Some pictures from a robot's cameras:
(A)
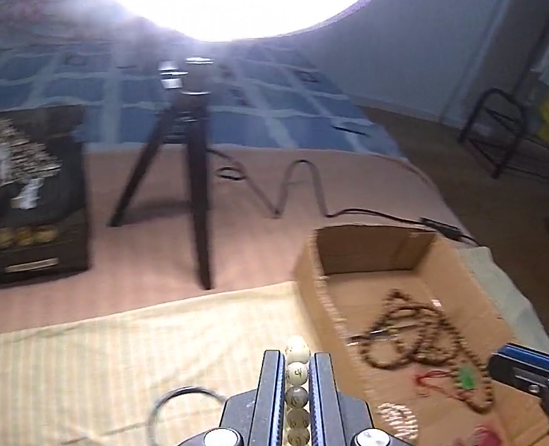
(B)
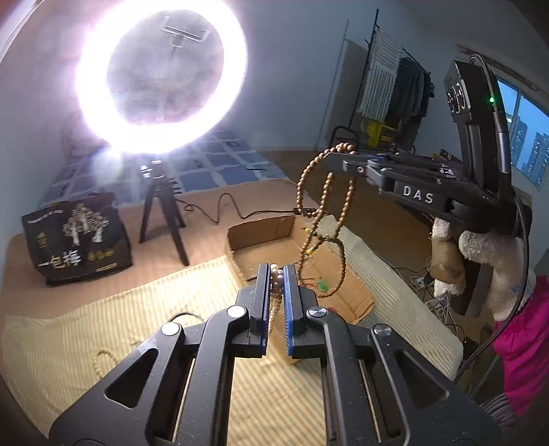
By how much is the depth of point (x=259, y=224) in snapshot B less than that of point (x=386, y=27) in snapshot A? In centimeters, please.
117.4 centimetres

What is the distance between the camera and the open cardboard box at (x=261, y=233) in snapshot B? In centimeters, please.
43.5 centimetres

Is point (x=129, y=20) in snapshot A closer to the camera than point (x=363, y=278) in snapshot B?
no

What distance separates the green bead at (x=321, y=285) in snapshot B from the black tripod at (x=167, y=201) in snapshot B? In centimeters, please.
32.1 centimetres

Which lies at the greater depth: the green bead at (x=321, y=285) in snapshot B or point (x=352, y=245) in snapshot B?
point (x=352, y=245) in snapshot B

